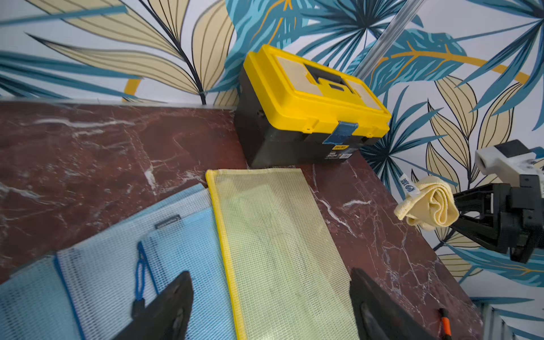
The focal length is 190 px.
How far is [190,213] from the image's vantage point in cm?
30.4

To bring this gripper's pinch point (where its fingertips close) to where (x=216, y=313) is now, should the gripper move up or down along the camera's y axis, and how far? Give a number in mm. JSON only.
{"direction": "down", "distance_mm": 126}

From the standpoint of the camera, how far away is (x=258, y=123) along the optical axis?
0.34m

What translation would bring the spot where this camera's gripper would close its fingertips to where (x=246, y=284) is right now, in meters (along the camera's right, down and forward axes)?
(-0.037, 0.108, 0.185)

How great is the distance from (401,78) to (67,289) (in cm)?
84.9

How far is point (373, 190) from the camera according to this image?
58.7cm

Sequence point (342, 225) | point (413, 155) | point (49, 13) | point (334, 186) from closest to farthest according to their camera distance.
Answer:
point (49, 13), point (342, 225), point (334, 186), point (413, 155)

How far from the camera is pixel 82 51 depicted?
0.30 meters

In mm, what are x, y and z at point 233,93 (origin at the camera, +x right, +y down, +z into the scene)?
(-100, -190, 506)

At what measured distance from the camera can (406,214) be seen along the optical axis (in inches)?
10.94

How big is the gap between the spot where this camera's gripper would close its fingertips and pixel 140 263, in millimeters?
232

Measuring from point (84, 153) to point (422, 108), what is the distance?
2.657ft

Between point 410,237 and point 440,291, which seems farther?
point 410,237

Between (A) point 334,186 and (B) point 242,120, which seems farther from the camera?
(A) point 334,186

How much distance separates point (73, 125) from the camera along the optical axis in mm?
301

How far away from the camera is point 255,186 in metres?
0.39

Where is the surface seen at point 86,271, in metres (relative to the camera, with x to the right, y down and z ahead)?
(-0.211, 0.108, 0.216)

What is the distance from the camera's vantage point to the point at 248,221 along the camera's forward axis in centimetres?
34.0

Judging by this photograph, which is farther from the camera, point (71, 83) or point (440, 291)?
point (440, 291)

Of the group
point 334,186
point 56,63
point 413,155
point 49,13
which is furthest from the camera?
point 413,155

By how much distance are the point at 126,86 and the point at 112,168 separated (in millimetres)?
173

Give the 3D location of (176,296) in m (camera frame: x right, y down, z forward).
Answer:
(-0.039, 0.049, 0.078)

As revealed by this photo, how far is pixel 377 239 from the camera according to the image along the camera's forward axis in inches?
18.43

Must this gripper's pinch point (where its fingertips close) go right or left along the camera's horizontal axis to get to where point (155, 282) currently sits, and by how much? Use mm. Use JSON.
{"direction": "left", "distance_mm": 144}

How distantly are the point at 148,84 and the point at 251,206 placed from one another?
31.3 centimetres

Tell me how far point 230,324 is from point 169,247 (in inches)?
4.98

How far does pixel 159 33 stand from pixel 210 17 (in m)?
0.10
